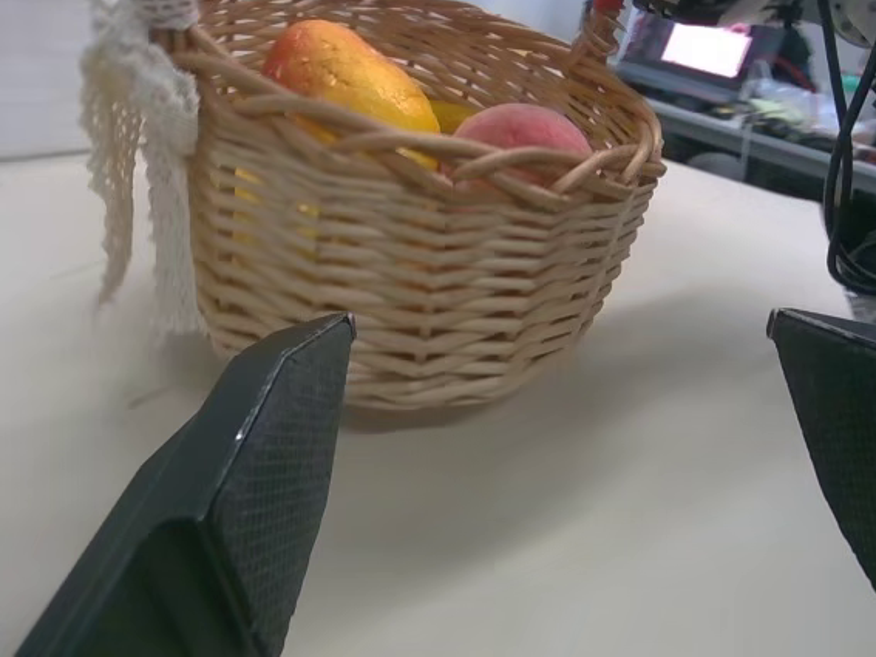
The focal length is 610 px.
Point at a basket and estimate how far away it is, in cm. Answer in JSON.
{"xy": [475, 269], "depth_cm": 19.2}
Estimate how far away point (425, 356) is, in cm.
20.2
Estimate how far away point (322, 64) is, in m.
0.219
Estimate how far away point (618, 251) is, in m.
0.235
